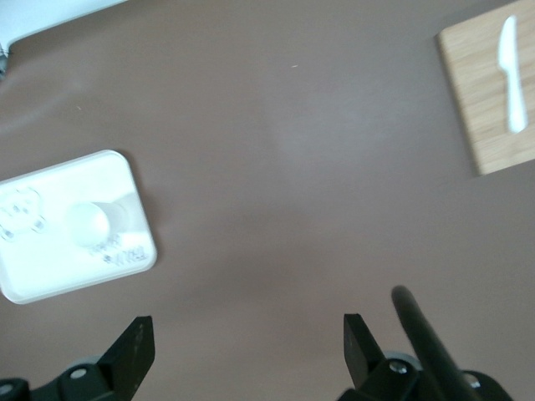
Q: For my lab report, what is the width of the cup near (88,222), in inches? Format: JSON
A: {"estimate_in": 2.6}
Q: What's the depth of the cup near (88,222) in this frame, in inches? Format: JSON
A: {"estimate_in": 20.1}
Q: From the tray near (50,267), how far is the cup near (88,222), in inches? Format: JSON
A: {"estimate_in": 6.8}
